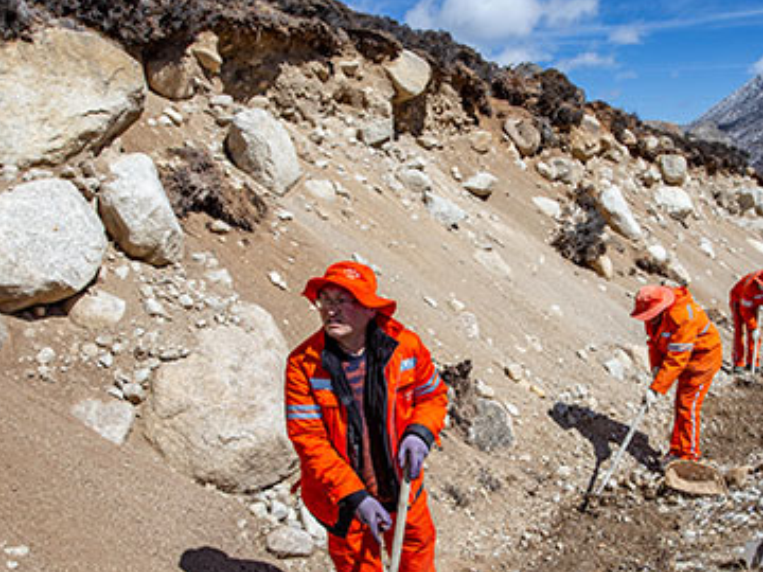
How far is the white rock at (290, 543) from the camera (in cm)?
405.1
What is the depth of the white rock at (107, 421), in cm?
414.1
